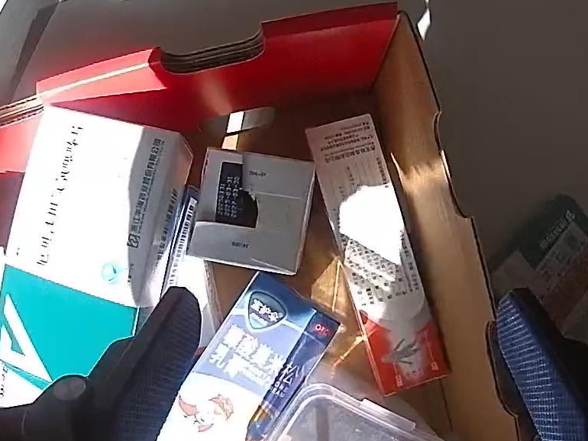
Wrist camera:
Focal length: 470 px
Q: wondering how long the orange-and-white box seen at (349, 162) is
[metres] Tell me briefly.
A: It's 0.127 metres long.
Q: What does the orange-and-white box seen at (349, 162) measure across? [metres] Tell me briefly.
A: Somewhere near 0.031 metres.
